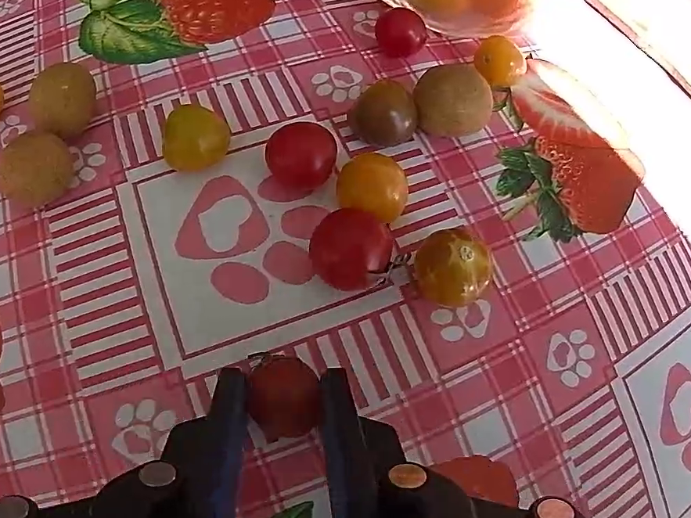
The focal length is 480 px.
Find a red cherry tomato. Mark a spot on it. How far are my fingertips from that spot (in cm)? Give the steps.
Where the fingertips would meet: pixel (283, 384), depth ≈ 13.1 cm
Red cherry tomato: pixel (350, 245), depth ≈ 12.8 cm
Forward = object depth - fingertip depth = 12.8 - 13.1 = -0.3 cm
Right of the fingertips ≈ 1.8 cm
Down from the fingertips ≈ -3.8 cm
Straight-line distance = sqrt(forward^2 + right^2 + down^2) = sqrt((-0.3)^2 + 1.8^2 + (-3.8)^2) = 4.2 cm
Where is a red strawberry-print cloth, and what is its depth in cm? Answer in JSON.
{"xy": [624, 368], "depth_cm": 13.0}
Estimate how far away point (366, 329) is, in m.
0.136
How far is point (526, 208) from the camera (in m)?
0.151
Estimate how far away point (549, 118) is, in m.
0.168
